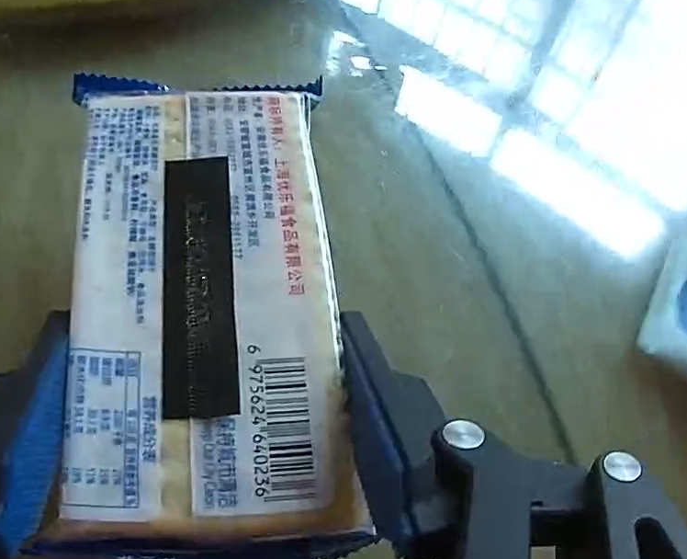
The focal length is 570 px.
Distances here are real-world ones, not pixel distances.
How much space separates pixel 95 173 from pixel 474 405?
0.396 ft

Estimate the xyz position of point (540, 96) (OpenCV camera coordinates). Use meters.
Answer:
(0.084, -0.070, 0.216)

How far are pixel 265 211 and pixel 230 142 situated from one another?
0.74 inches

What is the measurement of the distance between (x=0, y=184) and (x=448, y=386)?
0.160m

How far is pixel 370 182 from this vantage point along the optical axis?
18.8 cm

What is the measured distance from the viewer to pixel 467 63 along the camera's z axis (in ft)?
0.712

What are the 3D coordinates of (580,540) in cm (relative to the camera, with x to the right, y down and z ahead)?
(4.0, 4.2, 7.9)

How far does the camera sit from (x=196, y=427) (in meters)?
0.098

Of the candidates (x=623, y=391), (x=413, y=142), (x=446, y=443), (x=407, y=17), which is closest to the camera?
(x=446, y=443)

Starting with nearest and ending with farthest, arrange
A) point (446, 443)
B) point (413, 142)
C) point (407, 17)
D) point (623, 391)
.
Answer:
point (446, 443)
point (623, 391)
point (413, 142)
point (407, 17)

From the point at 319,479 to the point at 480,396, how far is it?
0.079 metres

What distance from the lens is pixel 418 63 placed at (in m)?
0.214

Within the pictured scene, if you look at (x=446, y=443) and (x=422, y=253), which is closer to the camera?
(x=446, y=443)

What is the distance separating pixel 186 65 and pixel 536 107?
141 mm

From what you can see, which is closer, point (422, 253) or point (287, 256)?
point (287, 256)

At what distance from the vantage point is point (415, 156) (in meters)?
0.195

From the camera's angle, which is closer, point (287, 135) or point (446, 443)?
point (446, 443)

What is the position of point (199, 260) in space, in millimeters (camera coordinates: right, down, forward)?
(-28, -4, 110)

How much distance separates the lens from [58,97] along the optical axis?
184 millimetres

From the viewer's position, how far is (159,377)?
0.327 feet

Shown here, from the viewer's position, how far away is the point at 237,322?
107mm

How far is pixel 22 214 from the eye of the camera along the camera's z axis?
0.163 metres

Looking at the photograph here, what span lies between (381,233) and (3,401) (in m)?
0.126
